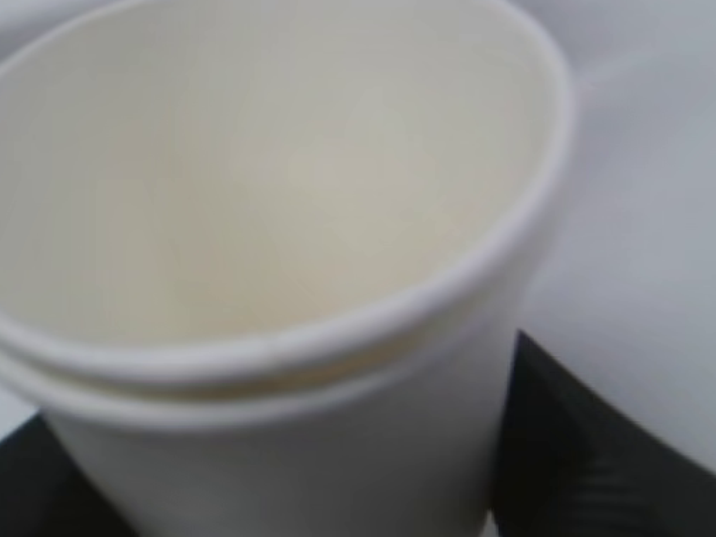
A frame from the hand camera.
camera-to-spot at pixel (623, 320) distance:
185 millimetres
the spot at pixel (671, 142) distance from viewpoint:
239 millimetres
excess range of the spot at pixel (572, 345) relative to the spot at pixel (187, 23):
79 millimetres
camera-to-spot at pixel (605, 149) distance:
240 millimetres
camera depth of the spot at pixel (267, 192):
121 millimetres
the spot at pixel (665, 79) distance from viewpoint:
267 millimetres
